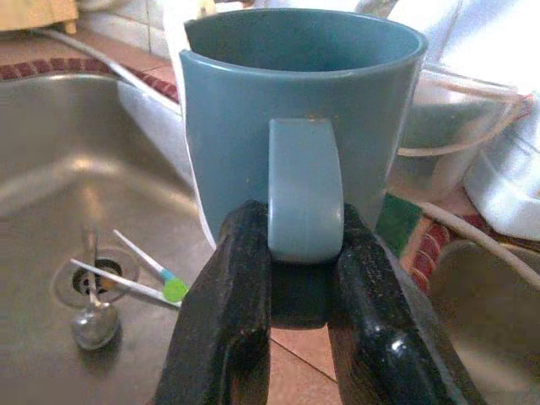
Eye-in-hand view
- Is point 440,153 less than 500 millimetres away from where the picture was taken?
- Yes.
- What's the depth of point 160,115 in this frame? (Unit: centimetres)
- 41.7 centimetres from the camera.
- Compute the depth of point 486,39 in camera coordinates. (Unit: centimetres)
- 28.6 centimetres from the camera.
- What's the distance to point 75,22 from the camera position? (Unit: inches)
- Estimated at 21.1 inches.
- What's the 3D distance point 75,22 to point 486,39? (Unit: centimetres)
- Somewhere around 57.2 centimetres.
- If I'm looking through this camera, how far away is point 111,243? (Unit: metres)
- 0.422 metres from the camera.
